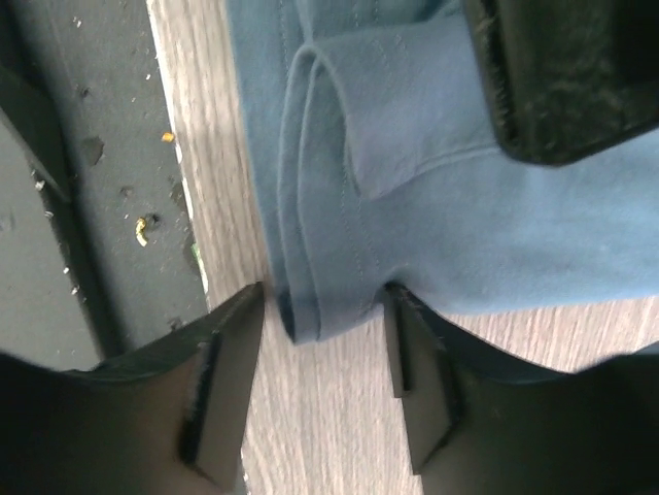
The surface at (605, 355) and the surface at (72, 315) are 23.8cm apart.
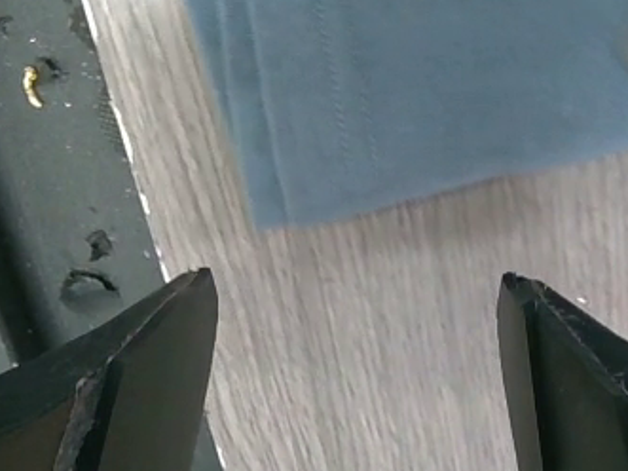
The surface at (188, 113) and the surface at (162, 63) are 1.3cm apart.
